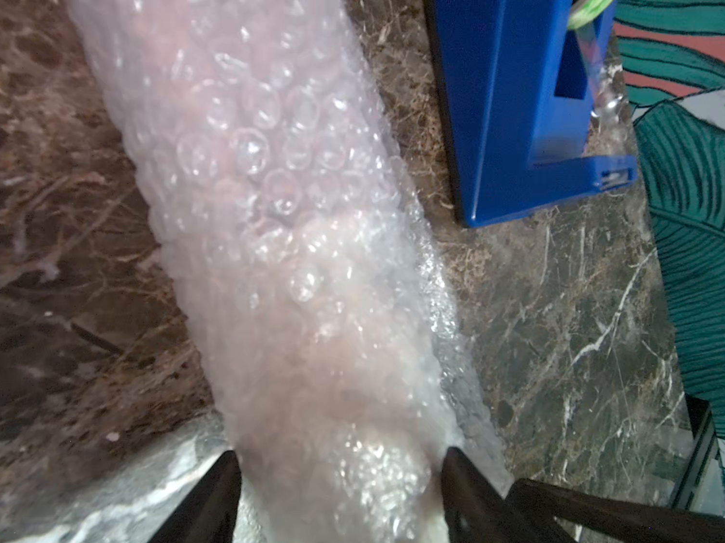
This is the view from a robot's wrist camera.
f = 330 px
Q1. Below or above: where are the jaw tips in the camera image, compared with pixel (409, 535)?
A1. Above

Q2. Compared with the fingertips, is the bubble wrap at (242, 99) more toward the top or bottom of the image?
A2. Top

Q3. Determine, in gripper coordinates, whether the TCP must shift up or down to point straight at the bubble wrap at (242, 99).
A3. Up

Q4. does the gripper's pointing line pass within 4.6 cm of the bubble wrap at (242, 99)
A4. No

